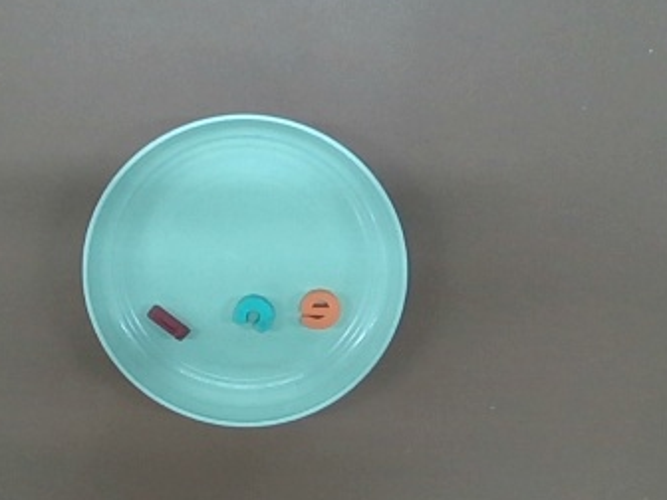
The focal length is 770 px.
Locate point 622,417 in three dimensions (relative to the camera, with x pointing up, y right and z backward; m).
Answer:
(-0.114, 0.194, -0.541)

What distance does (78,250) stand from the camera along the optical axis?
1.561 feet

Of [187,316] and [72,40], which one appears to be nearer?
[72,40]

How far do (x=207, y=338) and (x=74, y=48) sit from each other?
0.646 ft

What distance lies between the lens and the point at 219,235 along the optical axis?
478 millimetres

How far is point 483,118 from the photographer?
1.583ft

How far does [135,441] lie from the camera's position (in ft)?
1.675

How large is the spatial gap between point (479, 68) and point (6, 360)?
35.3 centimetres

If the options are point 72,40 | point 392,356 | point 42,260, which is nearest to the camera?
point 72,40

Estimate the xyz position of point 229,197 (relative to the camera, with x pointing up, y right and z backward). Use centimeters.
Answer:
(3.2, -6.5, -47.2)

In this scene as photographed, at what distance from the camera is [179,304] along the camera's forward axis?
1.594 ft

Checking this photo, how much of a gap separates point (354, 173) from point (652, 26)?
0.197 metres

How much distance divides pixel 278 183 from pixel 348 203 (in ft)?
0.145

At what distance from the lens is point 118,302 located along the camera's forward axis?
470mm

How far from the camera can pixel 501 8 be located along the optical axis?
18.41 inches

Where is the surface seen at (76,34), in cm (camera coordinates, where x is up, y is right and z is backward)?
(12.8, -15.3, -44.5)

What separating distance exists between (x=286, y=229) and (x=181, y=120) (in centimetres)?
9.3

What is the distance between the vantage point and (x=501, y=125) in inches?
19.09

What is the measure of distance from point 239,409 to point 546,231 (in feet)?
0.742

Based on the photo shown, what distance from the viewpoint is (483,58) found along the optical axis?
47.4 centimetres

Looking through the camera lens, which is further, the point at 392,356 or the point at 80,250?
the point at 392,356

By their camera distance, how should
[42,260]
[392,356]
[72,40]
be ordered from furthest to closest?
1. [392,356]
2. [42,260]
3. [72,40]
